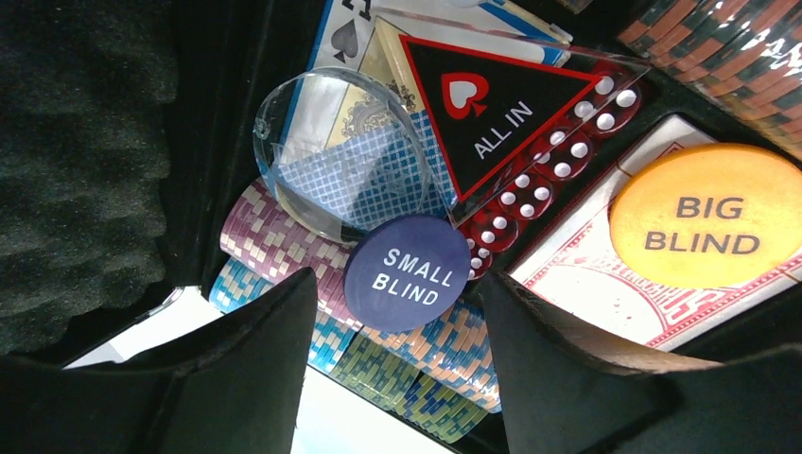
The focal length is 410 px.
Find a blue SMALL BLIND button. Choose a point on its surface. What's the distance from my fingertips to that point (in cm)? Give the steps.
Where the fingertips would meet: pixel (398, 277), depth ≈ 14.9 cm
Blue SMALL BLIND button: pixel (407, 272), depth ≈ 14.0 cm
Ahead = object depth − fingertip depth = 14.0 − 14.9 = -0.9 cm
Right of the fingertips ≈ 0.3 cm
Down from the fingertips ≈ -0.3 cm
Straight-line distance = √(ahead² + right² + down²) = √((-0.9)² + 0.3² + (-0.3)²) = 1.0 cm
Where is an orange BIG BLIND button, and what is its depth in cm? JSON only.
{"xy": [706, 227], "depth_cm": 11.6}
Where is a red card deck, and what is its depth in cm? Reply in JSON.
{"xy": [586, 284], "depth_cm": 14.5}
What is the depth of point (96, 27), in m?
0.105
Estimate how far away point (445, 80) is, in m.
0.115
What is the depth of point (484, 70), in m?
0.111
